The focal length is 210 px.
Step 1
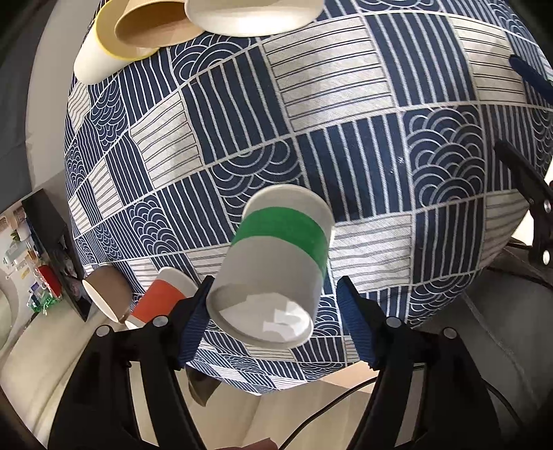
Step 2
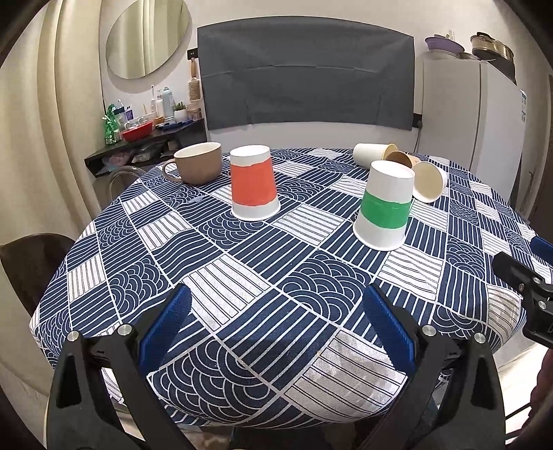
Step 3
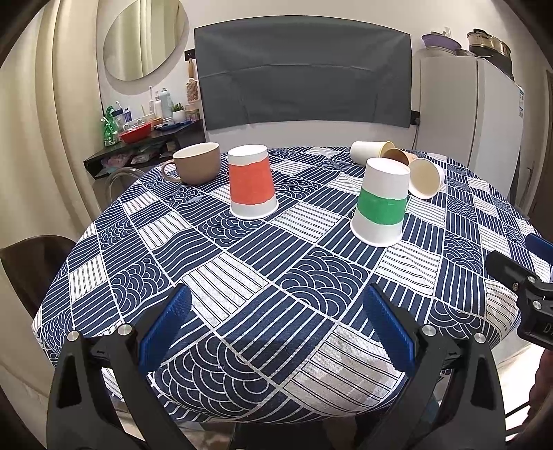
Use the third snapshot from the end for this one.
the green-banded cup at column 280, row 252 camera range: 10 cm
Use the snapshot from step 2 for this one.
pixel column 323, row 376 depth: 13 cm
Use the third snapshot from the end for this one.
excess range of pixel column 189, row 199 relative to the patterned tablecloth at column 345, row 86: 7 cm
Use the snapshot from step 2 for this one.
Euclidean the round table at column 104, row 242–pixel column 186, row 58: 106 cm
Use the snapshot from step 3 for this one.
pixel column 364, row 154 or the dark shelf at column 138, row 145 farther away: the dark shelf at column 138, row 145
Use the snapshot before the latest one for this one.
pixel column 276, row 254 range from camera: 24 cm
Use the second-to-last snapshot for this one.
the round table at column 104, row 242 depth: 26 cm
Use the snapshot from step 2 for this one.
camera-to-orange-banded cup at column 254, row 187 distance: 27 cm
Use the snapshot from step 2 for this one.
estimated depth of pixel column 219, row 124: 101 cm
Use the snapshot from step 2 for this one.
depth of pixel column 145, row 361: 6 cm
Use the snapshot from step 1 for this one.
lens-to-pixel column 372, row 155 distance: 13 cm
